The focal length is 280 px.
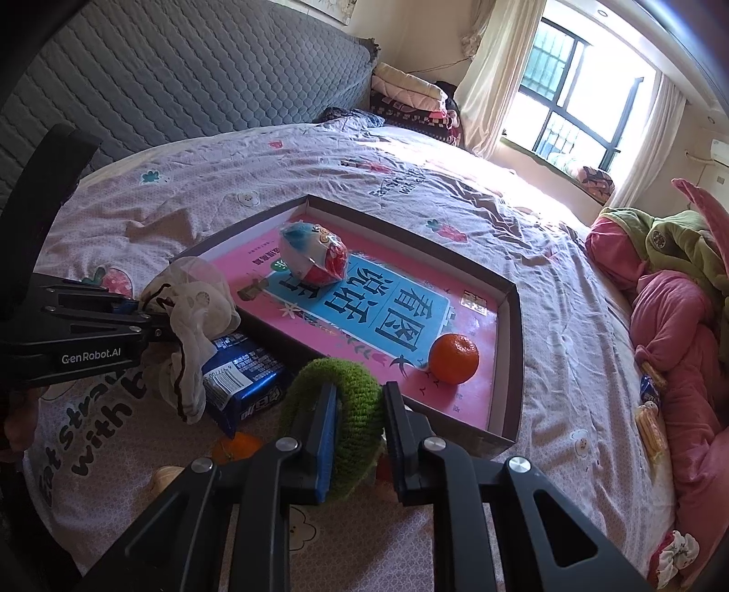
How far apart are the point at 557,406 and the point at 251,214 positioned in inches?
16.82

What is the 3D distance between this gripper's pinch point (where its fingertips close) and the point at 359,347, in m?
0.089

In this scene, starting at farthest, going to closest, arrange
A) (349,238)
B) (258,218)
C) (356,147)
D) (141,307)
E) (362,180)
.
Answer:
(356,147) > (362,180) > (349,238) > (258,218) > (141,307)

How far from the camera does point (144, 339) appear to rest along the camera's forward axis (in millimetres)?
108

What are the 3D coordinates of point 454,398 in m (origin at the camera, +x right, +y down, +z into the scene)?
(0.070, 0.060, 0.198)

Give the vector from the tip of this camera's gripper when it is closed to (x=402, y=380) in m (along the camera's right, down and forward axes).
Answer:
(0.029, 0.009, 0.072)

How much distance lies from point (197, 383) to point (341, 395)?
70 mm

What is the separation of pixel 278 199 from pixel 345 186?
14.4 centimetres

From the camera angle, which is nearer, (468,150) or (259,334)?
(259,334)

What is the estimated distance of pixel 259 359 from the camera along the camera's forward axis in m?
0.168

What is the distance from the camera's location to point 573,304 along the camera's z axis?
1.261ft

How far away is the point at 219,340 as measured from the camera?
0.164 metres

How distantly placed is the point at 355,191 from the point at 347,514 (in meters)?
0.472

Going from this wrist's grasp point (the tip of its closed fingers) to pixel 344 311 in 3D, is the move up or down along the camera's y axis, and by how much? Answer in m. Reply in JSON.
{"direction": "up", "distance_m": 0.043}

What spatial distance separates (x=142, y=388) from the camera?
0.488 ft

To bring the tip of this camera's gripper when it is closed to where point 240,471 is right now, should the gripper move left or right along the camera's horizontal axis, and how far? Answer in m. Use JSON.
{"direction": "left", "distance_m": 0.035}

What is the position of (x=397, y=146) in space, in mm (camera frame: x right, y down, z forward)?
(120, -571, 798)

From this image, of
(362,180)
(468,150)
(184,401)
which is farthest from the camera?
(468,150)

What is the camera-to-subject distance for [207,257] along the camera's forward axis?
0.238m

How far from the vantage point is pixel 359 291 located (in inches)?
10.43

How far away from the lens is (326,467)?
71 mm

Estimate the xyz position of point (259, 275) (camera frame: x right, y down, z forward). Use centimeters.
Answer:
(-9.7, -4.2, 25.2)

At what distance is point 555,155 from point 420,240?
3471 mm

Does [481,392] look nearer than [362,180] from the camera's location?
Yes

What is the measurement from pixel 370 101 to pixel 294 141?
1.323m

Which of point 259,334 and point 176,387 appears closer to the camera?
point 176,387

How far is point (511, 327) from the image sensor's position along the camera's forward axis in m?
0.261
